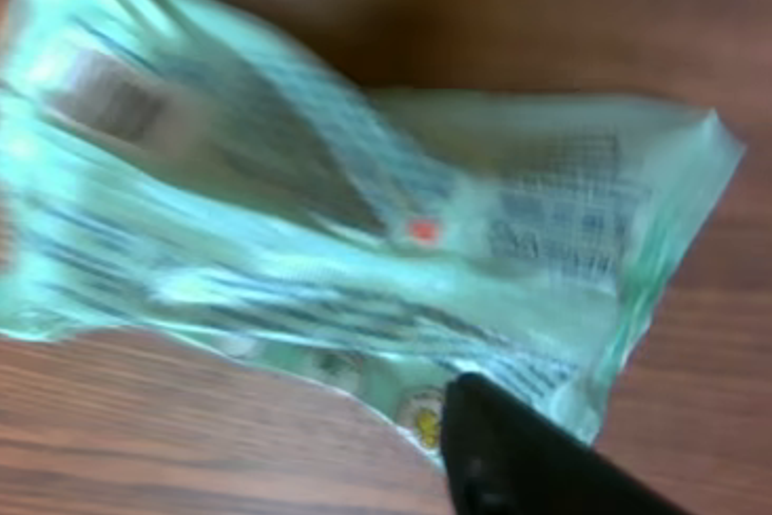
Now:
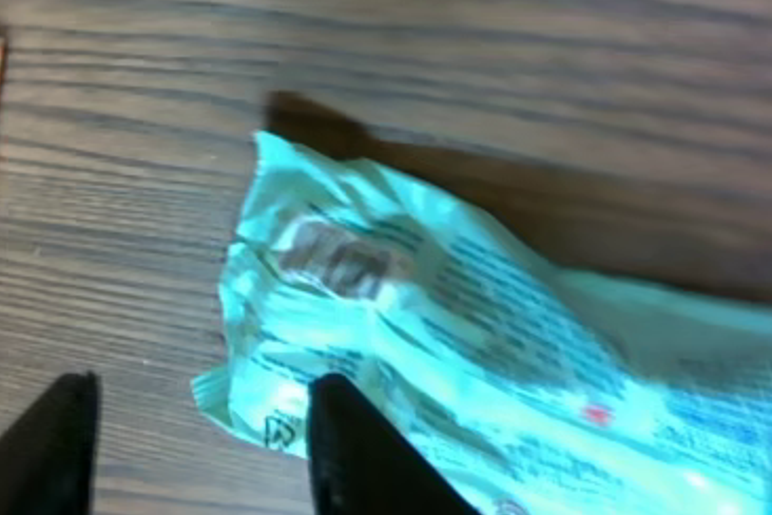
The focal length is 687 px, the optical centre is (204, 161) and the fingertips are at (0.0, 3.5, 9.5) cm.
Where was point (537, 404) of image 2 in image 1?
[355, 238]
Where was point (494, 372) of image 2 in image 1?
[301, 207]
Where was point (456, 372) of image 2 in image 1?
[258, 219]
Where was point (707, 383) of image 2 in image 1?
[542, 164]
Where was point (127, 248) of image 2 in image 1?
out of view
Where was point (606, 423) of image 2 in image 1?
[436, 238]
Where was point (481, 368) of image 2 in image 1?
[286, 206]
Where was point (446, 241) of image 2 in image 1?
[236, 59]
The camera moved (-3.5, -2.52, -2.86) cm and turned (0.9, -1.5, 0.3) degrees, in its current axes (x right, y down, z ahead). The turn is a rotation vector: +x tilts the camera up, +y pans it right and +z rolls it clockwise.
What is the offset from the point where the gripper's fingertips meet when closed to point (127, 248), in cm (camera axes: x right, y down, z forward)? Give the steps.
Same point in image 1: out of view, so can't triangulate
Estimated depth: about 18.5 cm
Right of the camera = (x - centre x) * depth / focal length = (127 - 204) * 18.5 / 687 = -2.1 cm
Down from the camera = (y - centre y) * depth / focal length = (248 - 161) * 18.5 / 687 = 2.3 cm
From the fingertips = (right, down, depth) - fingertips = (-2.1, 2.3, 18.5) - (0.0, 3.5, 9.5) = (-2.1, -1.2, 9.0) cm
Is that point where the fingertips would close? no
